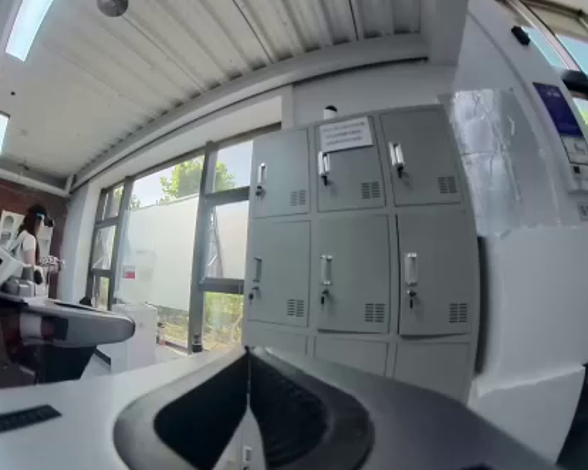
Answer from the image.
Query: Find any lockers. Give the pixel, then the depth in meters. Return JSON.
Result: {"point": [357, 253], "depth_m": 0.79}
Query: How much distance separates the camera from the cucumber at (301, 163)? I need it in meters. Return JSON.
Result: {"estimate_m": null}
